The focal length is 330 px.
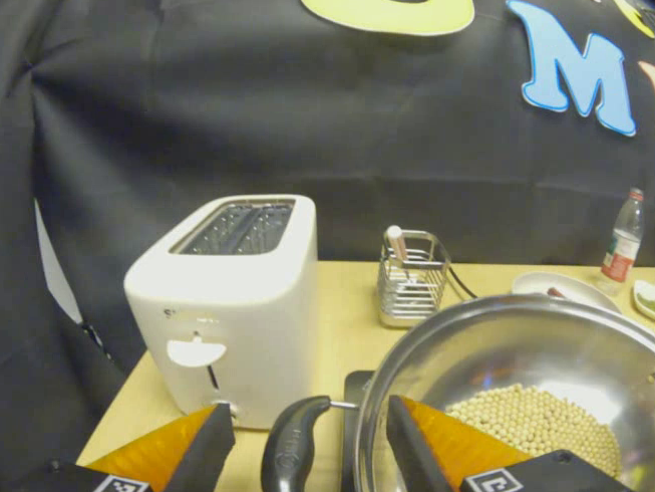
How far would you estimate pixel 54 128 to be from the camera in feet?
1.244

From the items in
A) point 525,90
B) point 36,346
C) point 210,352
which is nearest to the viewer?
point 210,352

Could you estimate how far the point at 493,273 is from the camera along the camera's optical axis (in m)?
0.551

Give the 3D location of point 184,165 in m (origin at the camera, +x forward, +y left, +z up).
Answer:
(0.472, 0.230, 0.154)

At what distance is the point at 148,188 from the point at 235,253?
1.167 feet

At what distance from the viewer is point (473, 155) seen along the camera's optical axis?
0.499 metres

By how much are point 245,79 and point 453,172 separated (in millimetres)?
380

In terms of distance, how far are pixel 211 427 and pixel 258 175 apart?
1.487 feet

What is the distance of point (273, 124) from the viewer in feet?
1.512

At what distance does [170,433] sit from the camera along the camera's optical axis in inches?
3.65

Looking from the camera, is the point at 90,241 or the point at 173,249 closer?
the point at 173,249

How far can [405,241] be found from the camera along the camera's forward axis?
0.443 meters

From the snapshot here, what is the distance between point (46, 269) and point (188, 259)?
20.27 inches

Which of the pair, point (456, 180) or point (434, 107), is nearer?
point (434, 107)

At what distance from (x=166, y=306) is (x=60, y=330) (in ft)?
1.497

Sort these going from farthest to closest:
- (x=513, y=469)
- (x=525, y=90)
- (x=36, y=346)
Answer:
(x=525, y=90)
(x=36, y=346)
(x=513, y=469)

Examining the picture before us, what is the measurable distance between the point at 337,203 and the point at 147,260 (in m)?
0.371

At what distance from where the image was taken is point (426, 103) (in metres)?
0.459

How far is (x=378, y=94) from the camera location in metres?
0.451

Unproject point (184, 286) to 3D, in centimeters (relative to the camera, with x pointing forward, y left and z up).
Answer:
(18.0, 8.7, -2.7)

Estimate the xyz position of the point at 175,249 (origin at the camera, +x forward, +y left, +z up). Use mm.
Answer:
(233, 120, -2)

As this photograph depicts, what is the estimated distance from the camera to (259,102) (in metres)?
0.442

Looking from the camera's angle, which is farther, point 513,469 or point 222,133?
point 222,133
